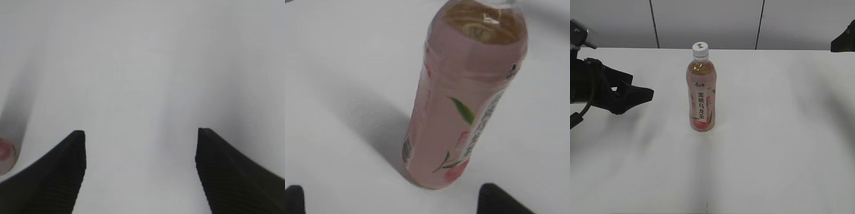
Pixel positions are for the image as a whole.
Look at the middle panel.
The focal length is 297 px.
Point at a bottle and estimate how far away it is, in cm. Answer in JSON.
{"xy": [464, 98], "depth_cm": 19.4}
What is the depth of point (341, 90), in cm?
37.2
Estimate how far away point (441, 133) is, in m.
0.227
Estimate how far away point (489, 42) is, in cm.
16.8
